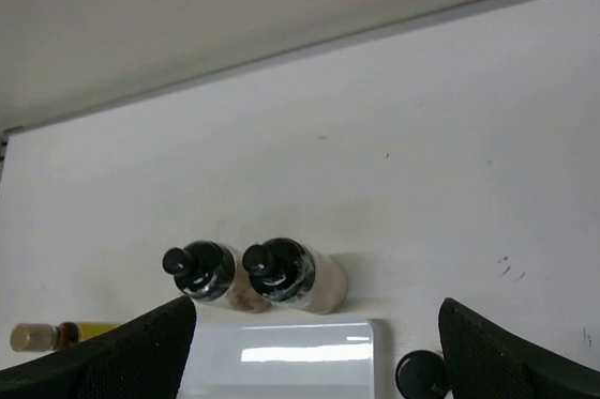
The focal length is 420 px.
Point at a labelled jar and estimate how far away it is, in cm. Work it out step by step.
Location: (295, 276)
Opposite edges: (282, 304), (307, 246)
Apparent span = √((307 - 282)² + (304 - 246)²) = 63 px
Physical span ≈ 5.5 cm
Distance from the camera = focal length · physical span / apparent span = 420 · 5.5 / 63 = 36.7 cm
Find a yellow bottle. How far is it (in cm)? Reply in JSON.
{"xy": [28, 337], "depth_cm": 40.1}
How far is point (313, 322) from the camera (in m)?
0.459
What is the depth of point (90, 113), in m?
0.686
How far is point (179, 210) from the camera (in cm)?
56.7
